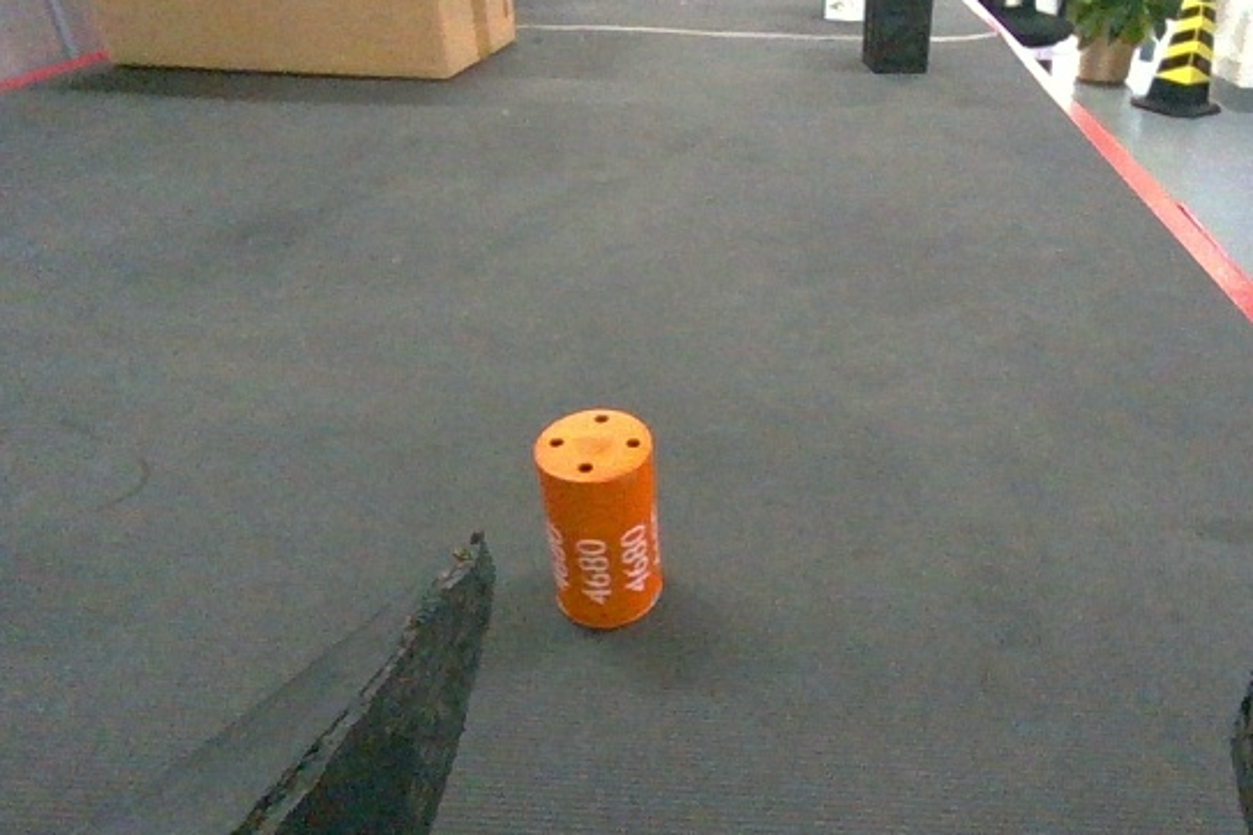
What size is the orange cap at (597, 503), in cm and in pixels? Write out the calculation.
Actual size ≈ 9.1 cm
Endpoints: (591, 409), (606, 627)
Size in pixels = √((606 - 591)² + (627 - 409)²) = 219 px
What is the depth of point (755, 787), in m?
0.325
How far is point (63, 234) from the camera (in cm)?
73.4
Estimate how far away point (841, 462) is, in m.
0.486
